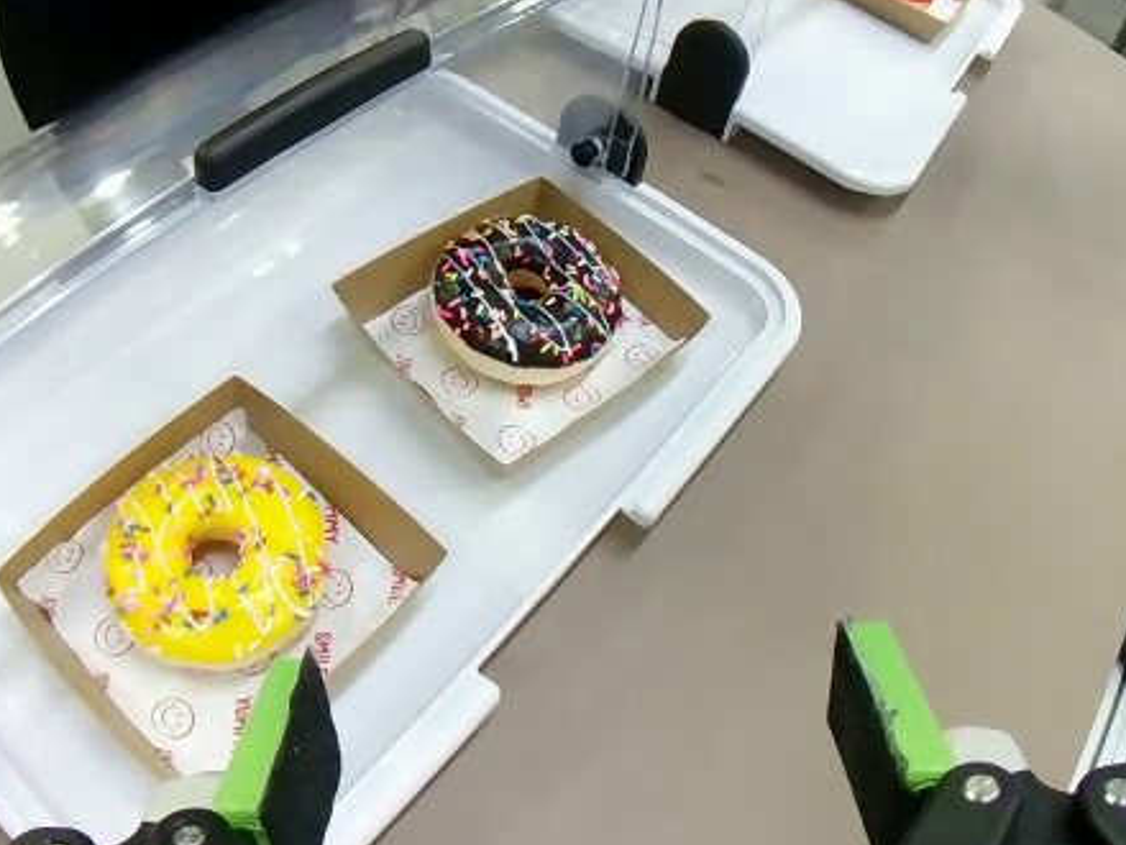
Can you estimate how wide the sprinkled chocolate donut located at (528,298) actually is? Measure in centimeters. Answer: Width-wise, the sprinkled chocolate donut located at (528,298) comes in at 9.2 cm.
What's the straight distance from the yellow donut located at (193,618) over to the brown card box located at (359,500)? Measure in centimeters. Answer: The distance from the yellow donut located at (193,618) to the brown card box located at (359,500) is 8.8 cm.
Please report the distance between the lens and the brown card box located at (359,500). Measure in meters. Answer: The brown card box located at (359,500) appears at a camera distance of 0.384 m.
